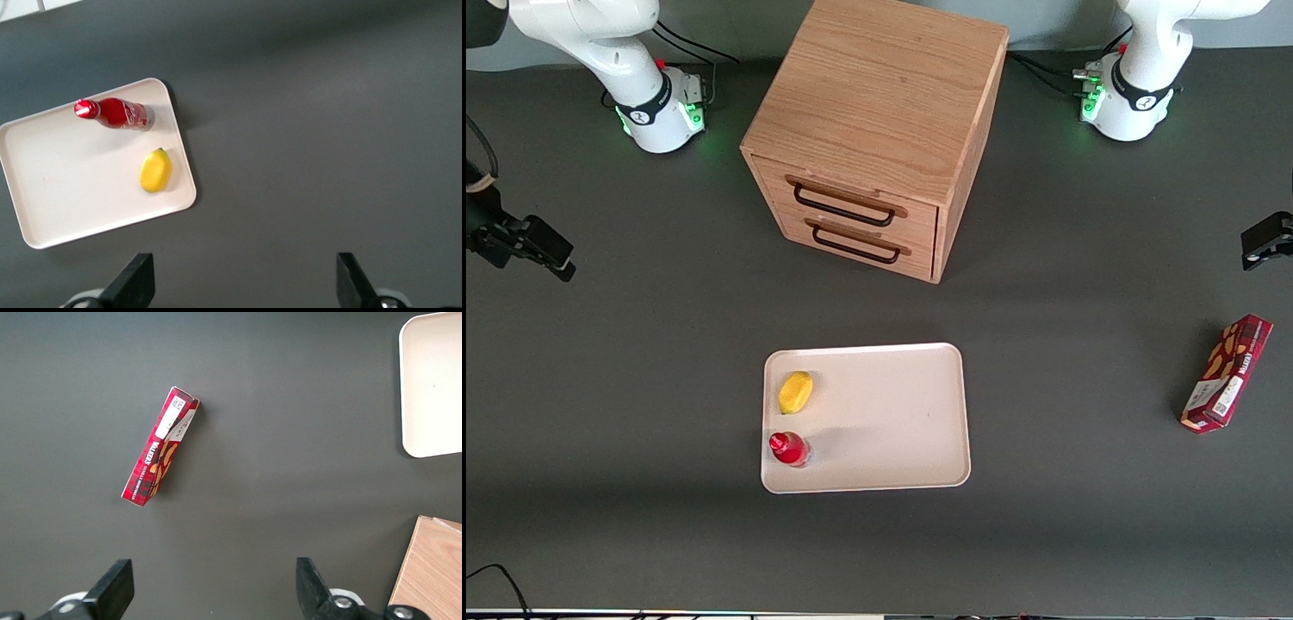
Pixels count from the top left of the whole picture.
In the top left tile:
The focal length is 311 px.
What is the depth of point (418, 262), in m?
0.59
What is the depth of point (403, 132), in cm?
59.2
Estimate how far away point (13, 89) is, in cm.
63.2
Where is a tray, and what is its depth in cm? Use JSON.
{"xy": [65, 185], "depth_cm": 62.8}
